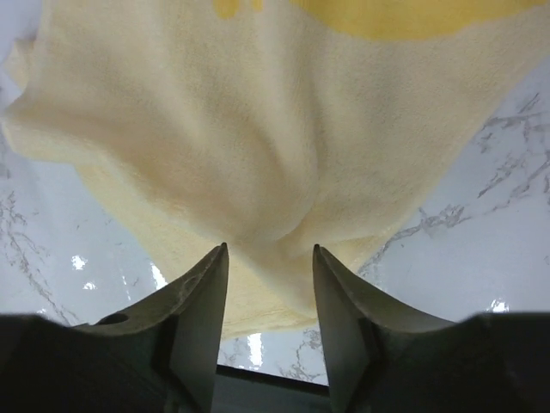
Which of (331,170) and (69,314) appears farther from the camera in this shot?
(69,314)

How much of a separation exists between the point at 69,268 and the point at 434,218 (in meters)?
0.282

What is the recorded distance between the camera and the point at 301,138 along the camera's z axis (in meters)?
0.186

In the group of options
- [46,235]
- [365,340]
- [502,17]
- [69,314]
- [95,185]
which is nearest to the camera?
[365,340]

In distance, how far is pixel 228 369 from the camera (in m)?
0.290

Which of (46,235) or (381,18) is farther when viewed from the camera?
(46,235)

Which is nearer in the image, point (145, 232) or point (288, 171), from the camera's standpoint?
point (288, 171)

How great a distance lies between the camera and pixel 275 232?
0.709 ft

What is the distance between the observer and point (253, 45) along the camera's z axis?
17.0cm

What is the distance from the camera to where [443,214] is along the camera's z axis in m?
0.186

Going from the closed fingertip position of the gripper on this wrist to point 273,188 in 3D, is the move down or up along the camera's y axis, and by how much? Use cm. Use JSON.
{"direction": "up", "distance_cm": 3.2}

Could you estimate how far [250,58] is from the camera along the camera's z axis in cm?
17.3

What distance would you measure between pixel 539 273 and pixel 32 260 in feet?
1.220

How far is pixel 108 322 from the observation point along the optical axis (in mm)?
72

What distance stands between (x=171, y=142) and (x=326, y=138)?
3.67 inches

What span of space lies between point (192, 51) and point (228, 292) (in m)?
0.163

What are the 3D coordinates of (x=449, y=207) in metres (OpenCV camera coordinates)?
(0.097, 0.000, 0.183)

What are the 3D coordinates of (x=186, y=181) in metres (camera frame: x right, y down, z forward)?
(-0.055, -0.016, 0.210)

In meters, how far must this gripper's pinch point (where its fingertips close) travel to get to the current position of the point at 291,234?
0.067

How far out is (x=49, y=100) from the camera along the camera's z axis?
20.6 centimetres

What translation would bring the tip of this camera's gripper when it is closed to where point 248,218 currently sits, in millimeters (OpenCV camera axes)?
(-14, -14, 65)

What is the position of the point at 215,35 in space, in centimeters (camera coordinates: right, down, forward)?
(-3.0, -8.8, 17.2)

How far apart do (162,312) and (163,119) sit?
0.488 feet

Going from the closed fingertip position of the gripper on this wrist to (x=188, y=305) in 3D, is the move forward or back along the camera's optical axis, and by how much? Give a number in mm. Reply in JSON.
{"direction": "back", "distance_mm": 65}

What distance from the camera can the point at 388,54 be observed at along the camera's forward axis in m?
0.158

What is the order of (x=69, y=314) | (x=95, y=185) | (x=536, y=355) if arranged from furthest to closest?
1. (x=69, y=314)
2. (x=95, y=185)
3. (x=536, y=355)

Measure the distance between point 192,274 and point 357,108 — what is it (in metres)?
0.118
